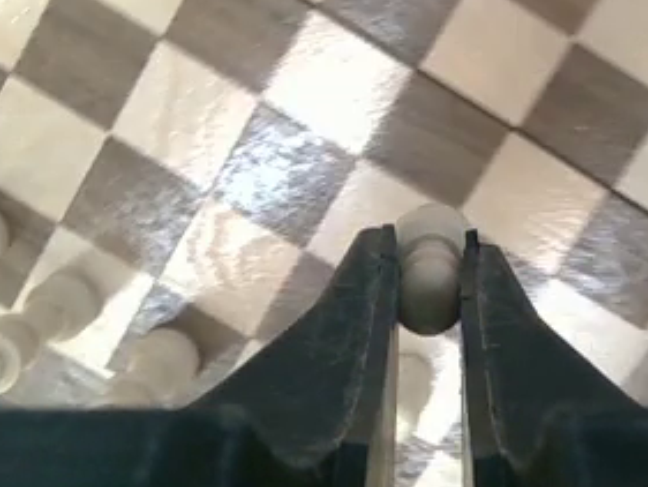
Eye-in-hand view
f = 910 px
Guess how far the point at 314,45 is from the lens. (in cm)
23.7
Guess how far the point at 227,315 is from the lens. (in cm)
26.0
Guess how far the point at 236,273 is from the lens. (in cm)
25.6
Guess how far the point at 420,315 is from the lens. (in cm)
13.7
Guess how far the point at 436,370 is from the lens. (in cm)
25.5
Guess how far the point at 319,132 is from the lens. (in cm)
24.2
